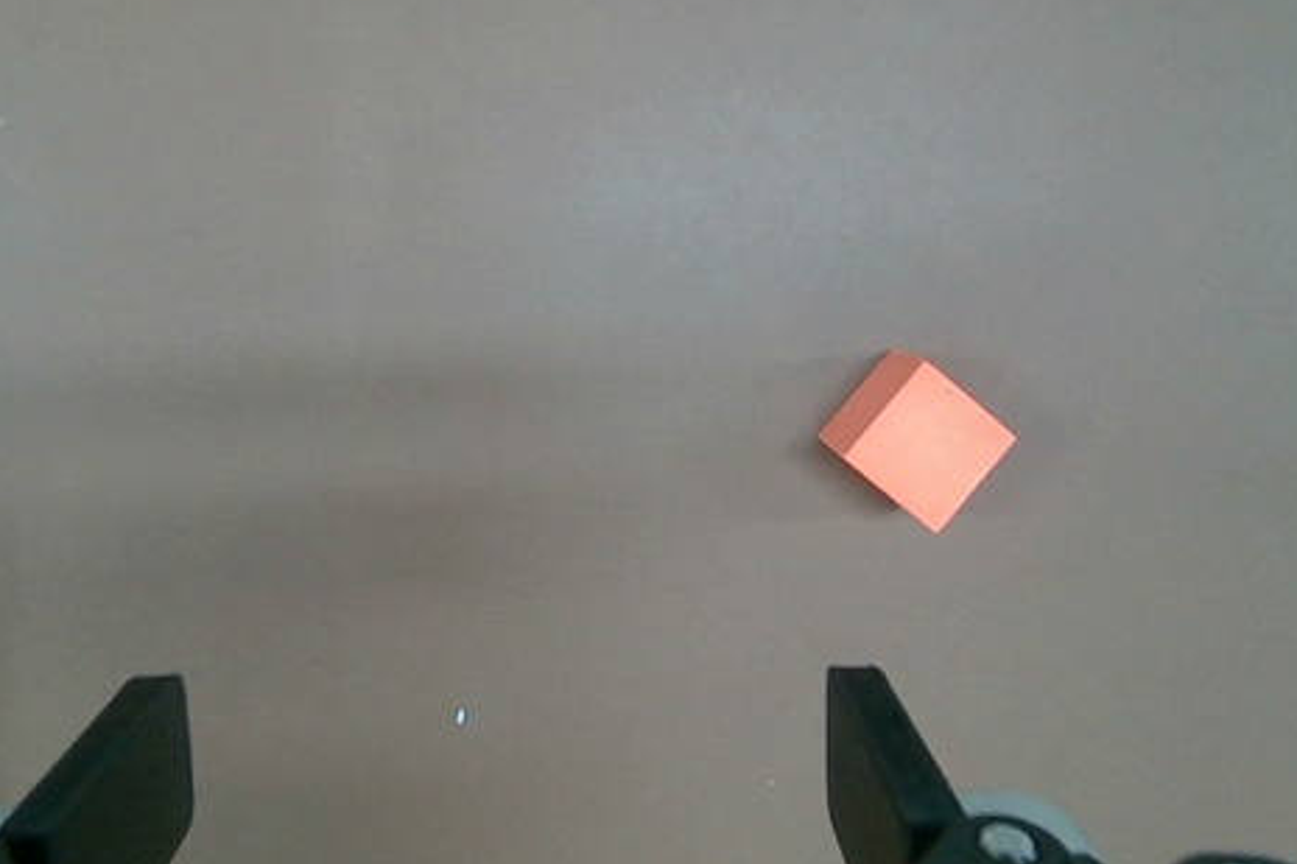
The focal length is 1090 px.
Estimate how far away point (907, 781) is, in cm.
11.6
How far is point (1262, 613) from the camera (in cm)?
58.2
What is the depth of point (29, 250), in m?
0.578
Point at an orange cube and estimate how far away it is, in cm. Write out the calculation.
Position in the image: (912, 432)
Edge pixels: (860, 389), (976, 485)
Span in the image = √((976 - 860)² + (485 - 389)²) = 151 px
Actual span ≈ 7.3 cm
Depth = focal length × actual span / span in the image = 1090 × 7.3 / 151 = 52.7 cm
